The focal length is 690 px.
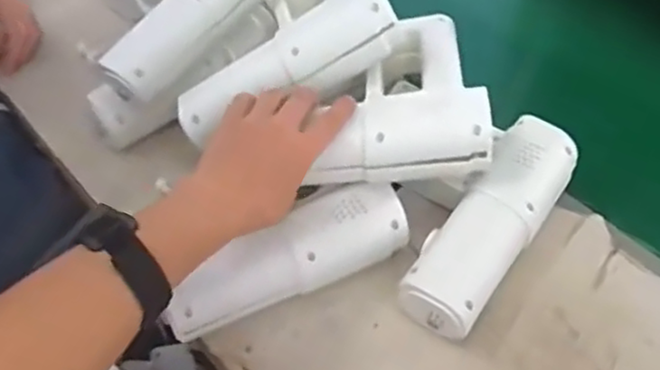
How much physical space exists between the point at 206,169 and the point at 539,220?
28.1 centimetres

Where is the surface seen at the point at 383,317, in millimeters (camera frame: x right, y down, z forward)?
(45, 110, 575)

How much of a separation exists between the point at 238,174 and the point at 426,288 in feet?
0.563

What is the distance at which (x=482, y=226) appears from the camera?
546 millimetres

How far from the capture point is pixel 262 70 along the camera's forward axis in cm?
60.4

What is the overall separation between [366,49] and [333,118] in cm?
7.6

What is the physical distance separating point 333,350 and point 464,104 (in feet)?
0.751

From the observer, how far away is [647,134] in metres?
1.012

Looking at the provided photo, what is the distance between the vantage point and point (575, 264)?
0.589 m

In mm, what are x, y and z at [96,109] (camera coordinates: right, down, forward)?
(-228, -74, 677)

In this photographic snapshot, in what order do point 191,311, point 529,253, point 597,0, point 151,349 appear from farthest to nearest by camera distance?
point 151,349 > point 597,0 > point 529,253 > point 191,311

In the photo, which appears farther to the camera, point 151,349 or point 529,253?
point 151,349

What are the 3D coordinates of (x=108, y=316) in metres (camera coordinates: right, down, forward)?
(-0.132, 0.078, 0.412)

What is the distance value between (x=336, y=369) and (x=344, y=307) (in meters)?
0.056

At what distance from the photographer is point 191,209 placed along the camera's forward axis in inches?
18.52

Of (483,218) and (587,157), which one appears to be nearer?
(483,218)

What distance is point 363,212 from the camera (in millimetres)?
570

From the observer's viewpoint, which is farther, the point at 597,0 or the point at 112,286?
the point at 597,0

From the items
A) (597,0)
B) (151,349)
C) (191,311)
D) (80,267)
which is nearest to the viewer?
(80,267)

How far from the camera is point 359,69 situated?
2.001ft

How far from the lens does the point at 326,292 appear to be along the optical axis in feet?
1.941

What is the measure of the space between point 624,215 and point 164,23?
2.500ft

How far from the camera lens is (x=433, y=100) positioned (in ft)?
1.907
